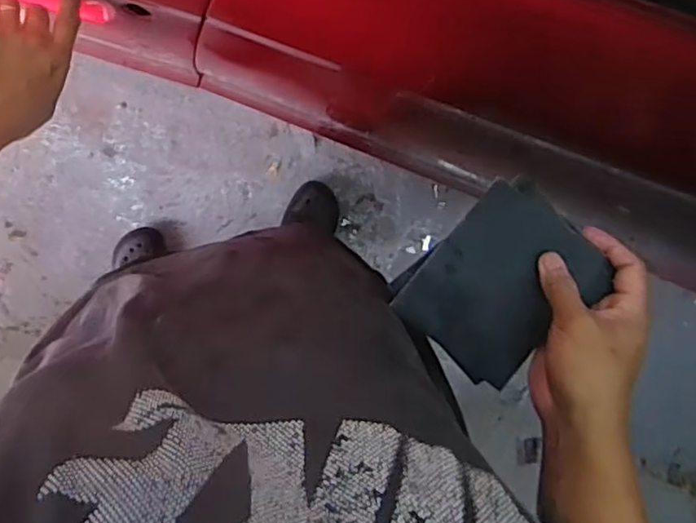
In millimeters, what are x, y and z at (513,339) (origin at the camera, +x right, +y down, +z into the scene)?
(132, 61, 562)

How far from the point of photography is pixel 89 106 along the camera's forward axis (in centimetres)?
132.7

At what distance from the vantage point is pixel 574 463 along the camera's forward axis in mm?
498

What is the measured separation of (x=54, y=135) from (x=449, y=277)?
104.2cm

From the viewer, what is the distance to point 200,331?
0.380 meters

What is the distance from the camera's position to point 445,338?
1.852 feet

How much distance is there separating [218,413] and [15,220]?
1.175 m

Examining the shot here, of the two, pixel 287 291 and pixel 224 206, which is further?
pixel 224 206

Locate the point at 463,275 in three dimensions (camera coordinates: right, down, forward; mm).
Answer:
(92, 9, 550)

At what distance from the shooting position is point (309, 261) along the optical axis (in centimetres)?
55.0

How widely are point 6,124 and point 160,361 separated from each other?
0.903 ft

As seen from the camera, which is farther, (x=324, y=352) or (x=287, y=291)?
(x=287, y=291)

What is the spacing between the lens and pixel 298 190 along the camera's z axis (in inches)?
54.34

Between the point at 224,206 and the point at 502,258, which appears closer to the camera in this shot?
the point at 502,258

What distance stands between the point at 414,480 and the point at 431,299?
0.835ft

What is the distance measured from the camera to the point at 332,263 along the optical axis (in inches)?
21.98

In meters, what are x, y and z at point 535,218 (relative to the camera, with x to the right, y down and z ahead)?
(0.148, -0.038, 0.539)

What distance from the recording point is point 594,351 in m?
0.495

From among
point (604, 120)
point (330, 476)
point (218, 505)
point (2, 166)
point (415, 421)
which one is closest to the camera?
point (218, 505)

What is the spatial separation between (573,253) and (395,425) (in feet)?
0.872

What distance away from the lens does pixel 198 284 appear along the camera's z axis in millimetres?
465

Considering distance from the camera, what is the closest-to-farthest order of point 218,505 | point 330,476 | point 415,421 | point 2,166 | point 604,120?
point 218,505 → point 330,476 → point 415,421 → point 604,120 → point 2,166
